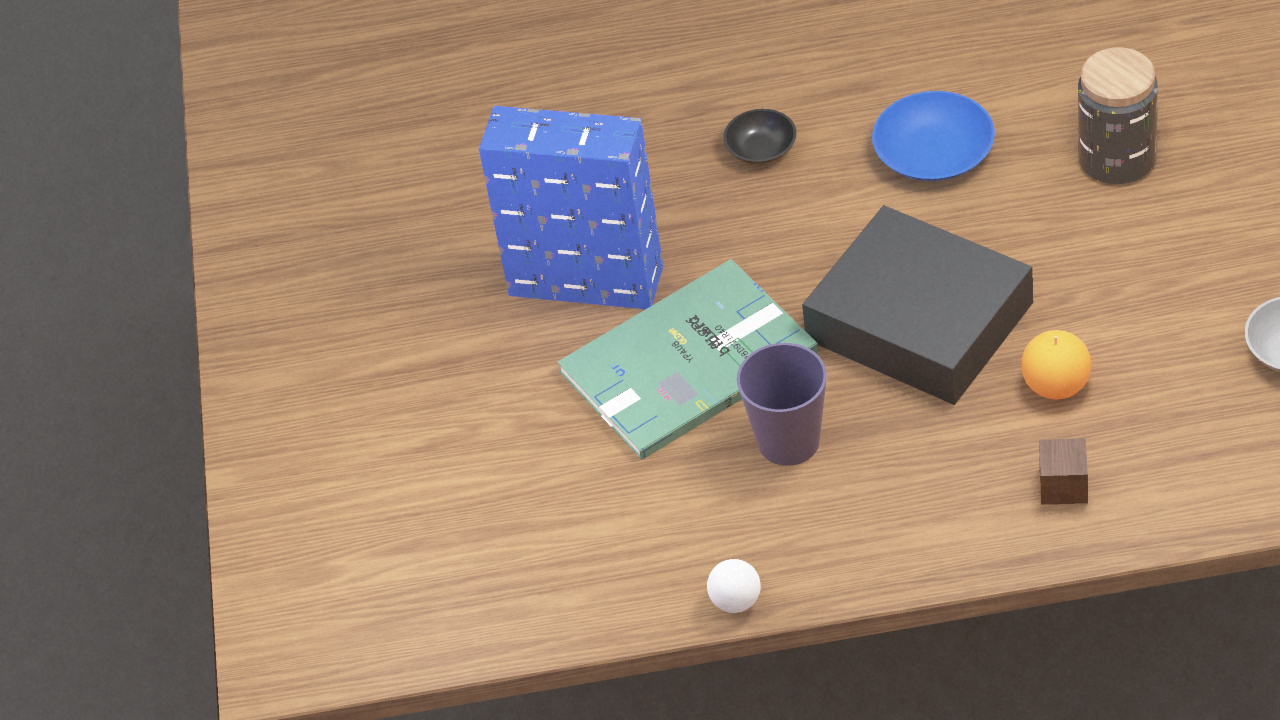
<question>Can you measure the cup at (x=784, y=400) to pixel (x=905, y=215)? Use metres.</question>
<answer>Around 0.25 m.</answer>
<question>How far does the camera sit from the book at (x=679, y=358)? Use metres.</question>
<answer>Approximately 3.26 m.</answer>
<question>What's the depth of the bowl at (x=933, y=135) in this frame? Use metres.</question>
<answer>About 3.44 m.</answer>
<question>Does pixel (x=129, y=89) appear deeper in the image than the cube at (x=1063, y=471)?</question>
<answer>yes</answer>
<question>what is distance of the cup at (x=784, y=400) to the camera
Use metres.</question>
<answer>Its depth is about 3.20 m.</answer>
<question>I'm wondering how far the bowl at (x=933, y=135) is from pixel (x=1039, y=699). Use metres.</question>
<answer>It comes to 0.72 m.</answer>
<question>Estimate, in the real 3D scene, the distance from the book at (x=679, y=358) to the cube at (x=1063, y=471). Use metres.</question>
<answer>Straight line: 0.42 m.</answer>
